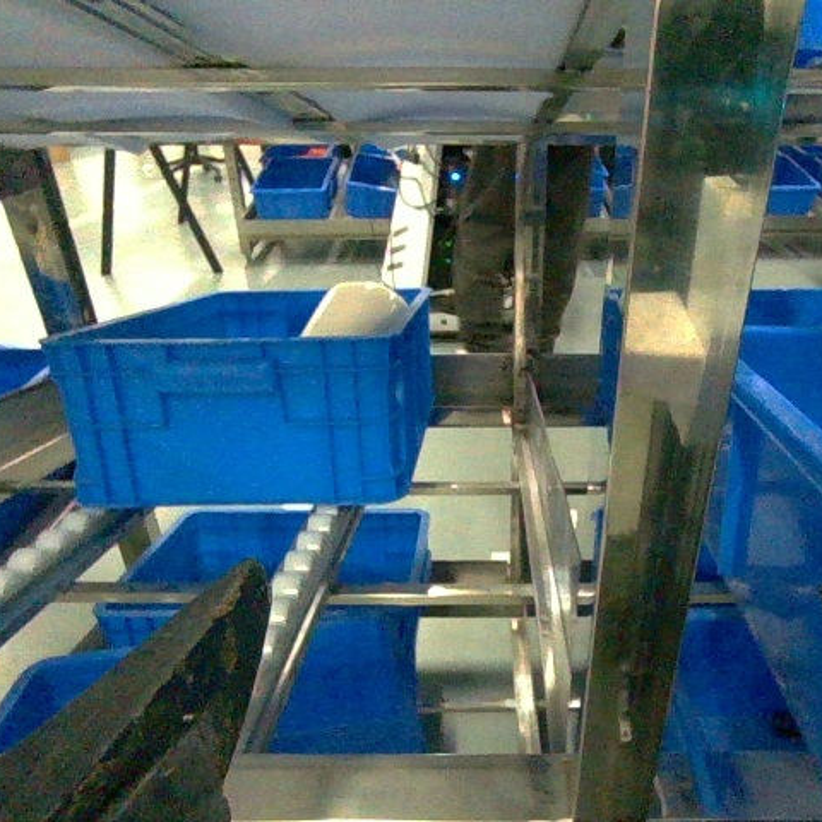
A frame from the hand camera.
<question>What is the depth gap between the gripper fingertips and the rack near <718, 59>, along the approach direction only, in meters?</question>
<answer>Looks like 0.133 m.</answer>
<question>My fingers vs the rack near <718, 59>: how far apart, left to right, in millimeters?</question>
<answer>Estimate: 50 mm to the right.</answer>
